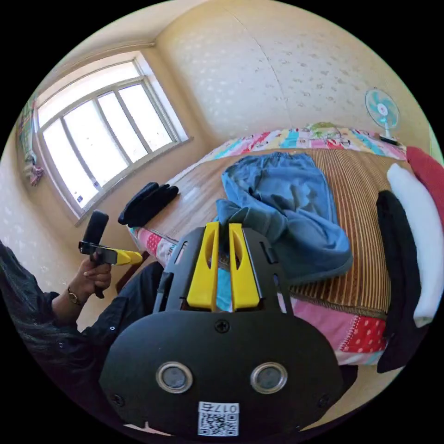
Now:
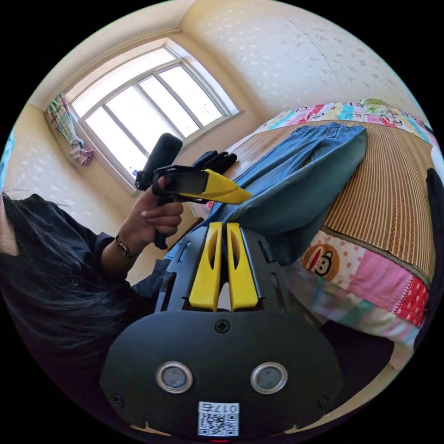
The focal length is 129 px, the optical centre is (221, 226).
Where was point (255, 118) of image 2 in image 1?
[203, 145]
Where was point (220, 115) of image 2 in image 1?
[170, 140]
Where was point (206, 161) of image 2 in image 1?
[148, 194]
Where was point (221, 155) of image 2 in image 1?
[162, 187]
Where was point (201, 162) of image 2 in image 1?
[141, 196]
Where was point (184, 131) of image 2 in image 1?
[132, 155]
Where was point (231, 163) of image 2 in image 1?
[173, 195]
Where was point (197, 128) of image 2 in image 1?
[145, 154]
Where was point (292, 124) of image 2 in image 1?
[235, 154]
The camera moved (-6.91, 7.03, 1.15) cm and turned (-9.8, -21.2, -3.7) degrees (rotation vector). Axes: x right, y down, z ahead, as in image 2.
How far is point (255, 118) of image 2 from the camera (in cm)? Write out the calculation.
Same point in image 1: (203, 145)
Lens distortion: too large to triangulate
Estimated depth: about 145.7 cm
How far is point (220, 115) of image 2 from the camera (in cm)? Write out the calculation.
Same point in image 1: (170, 140)
Lens distortion: too large to triangulate
Estimated depth: about 150.3 cm
